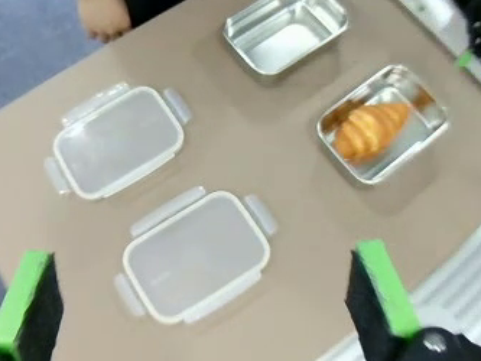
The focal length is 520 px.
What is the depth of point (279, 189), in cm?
74.8
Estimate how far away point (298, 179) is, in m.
0.753
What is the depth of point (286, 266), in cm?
69.8
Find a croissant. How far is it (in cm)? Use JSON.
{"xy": [370, 129], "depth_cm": 73.1}
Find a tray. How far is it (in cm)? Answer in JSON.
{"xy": [296, 19], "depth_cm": 88.1}
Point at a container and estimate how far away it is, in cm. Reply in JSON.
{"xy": [123, 135], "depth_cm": 79.4}
